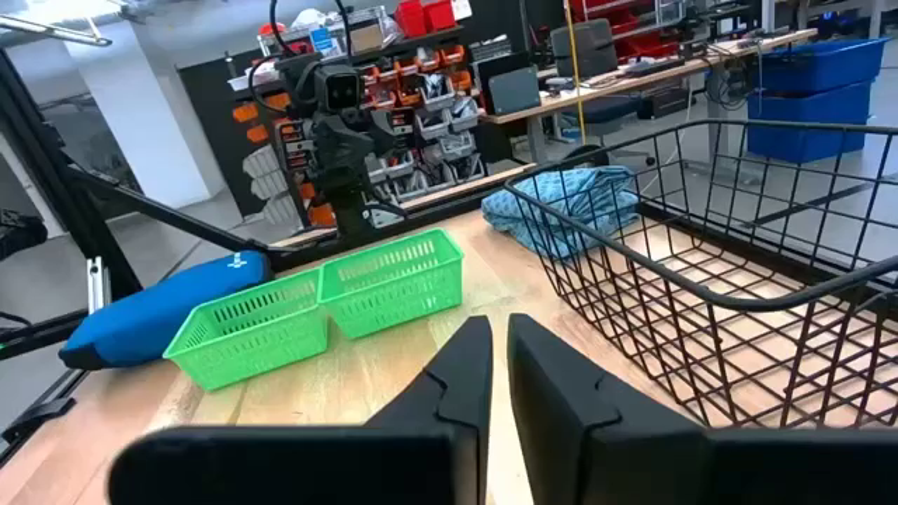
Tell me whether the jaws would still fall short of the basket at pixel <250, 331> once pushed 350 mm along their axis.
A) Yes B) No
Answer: B)
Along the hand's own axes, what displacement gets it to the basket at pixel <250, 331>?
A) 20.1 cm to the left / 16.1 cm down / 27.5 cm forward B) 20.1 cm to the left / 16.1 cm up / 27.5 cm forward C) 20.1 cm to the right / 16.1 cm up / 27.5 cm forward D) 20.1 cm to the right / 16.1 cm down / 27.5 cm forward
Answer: A)
